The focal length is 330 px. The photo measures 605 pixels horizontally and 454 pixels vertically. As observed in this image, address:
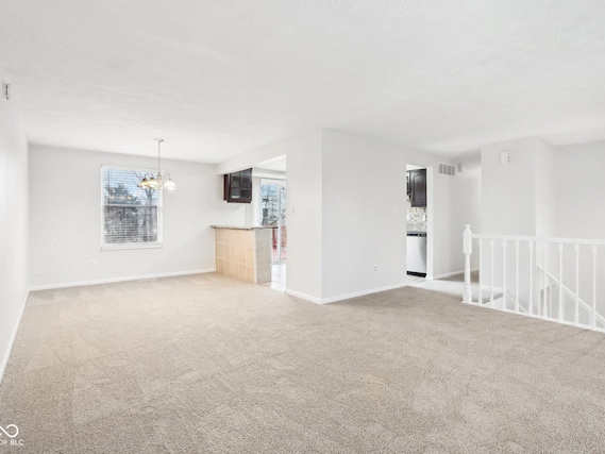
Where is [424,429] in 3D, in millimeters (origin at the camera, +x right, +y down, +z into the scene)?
(701, 1154, 1871)

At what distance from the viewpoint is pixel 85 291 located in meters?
5.63

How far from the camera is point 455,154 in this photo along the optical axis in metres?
6.45

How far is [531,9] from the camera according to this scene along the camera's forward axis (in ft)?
6.50

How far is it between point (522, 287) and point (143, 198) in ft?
23.3

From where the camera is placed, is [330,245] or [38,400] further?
[330,245]

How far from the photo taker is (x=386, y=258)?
554cm

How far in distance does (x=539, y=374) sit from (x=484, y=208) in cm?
363

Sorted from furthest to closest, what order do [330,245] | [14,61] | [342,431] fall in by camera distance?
[330,245] → [14,61] → [342,431]

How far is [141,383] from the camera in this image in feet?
8.16

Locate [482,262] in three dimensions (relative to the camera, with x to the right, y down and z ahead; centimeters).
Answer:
(302, 59, 546)

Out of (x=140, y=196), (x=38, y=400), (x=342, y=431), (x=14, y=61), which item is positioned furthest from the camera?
(x=140, y=196)

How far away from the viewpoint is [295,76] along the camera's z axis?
9.78 feet

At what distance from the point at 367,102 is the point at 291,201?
205 cm

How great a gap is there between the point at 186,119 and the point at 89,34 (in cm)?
195

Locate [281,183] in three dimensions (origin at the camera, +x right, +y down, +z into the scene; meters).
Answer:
(-0.57, -1.20, 9.17)

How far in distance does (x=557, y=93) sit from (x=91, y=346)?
17.2 feet

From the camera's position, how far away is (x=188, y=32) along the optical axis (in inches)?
90.6

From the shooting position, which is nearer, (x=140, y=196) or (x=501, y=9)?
(x=501, y=9)

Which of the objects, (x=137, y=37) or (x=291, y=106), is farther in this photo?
(x=291, y=106)

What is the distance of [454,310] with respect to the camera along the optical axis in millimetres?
4233

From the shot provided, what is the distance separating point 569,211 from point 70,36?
23.3 ft

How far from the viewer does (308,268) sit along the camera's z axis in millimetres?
4922
